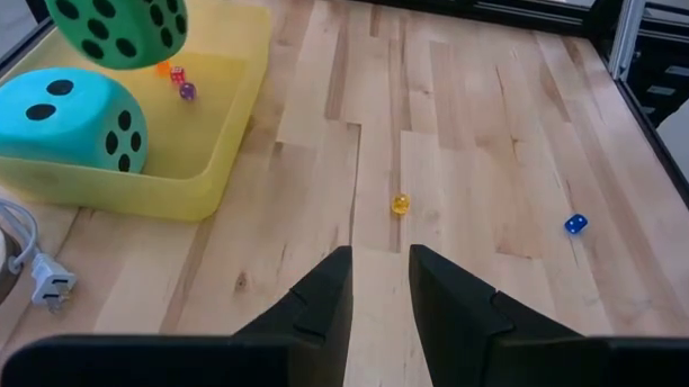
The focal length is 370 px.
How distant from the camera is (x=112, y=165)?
28.3cm

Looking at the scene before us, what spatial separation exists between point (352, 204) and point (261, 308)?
0.12 m

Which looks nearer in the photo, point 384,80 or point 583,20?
point 384,80

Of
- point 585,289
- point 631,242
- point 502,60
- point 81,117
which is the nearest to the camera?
point 81,117

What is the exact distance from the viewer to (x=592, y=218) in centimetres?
35.7

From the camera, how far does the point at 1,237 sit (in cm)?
26.7

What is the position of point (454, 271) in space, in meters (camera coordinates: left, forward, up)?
(-0.026, 0.086, -0.019)

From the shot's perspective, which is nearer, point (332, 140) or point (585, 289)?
point (585, 289)

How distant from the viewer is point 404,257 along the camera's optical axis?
1.013 ft

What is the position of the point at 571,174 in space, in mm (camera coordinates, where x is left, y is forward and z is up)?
(-247, 391, 20)

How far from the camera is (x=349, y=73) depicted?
45.3cm

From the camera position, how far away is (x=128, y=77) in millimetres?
402

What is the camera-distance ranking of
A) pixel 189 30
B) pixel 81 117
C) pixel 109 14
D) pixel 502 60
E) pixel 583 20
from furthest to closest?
1. pixel 583 20
2. pixel 502 60
3. pixel 189 30
4. pixel 81 117
5. pixel 109 14

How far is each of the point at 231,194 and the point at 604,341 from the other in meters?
0.32

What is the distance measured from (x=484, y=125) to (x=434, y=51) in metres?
0.15

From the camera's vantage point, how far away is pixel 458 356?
2.80 inches

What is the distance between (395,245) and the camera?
0.32 metres

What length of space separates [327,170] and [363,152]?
0.150ft

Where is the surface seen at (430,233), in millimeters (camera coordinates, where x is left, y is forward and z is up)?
(-77, 326, -36)

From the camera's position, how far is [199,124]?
373 millimetres

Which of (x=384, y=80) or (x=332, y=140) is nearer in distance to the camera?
(x=332, y=140)

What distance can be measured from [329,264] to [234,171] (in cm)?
27.4

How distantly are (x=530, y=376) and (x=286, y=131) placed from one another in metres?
0.35
